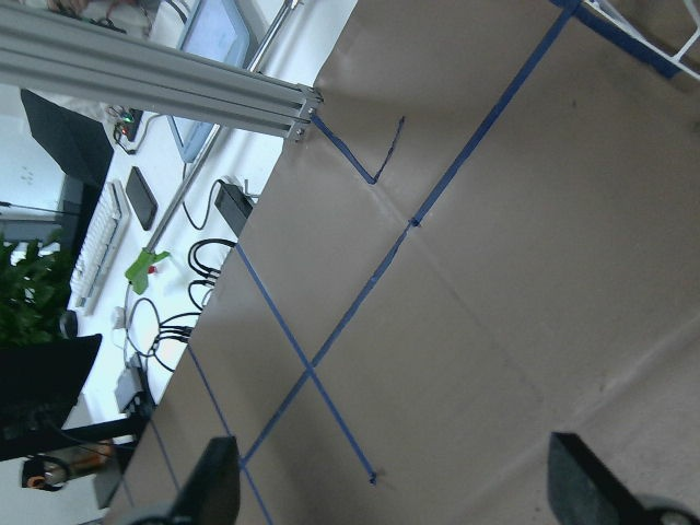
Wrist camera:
Between the spot at pixel (397, 404) and the spot at pixel (488, 229), the more distant from the lens is the spot at pixel (397, 404).
From the lens, the spot at pixel (483, 325) is about 48 centimetres away.
The spot at pixel (324, 375) sits 64 centimetres from the camera.
The range from the camera to the spot at pixel (588, 322) is 41 centimetres.
Between the spot at pixel (118, 259) and the spot at pixel (470, 97), the one more in the foreground is the spot at pixel (470, 97).
